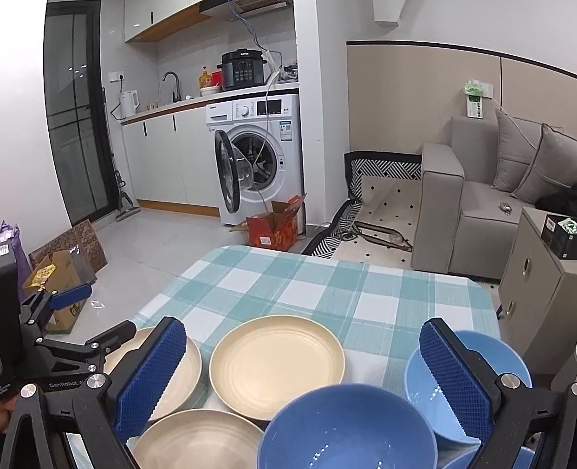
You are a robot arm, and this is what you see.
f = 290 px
What depth would a depth sensor at the camera report for the spot at (72, 303)?
254mm
Need depth of the spot at (354, 331) from the camera.
455mm
So how far away from us is the spot at (387, 89) in this picture?
1625mm
quick check: the spot at (332, 99) or the spot at (494, 367) closer to cam?
the spot at (494, 367)
Which one is less deep in the scene, the spot at (223, 196) or the spot at (534, 188)?
the spot at (534, 188)
For the log: distance between the spot at (494, 367) and the spot at (332, 99)?
1545mm
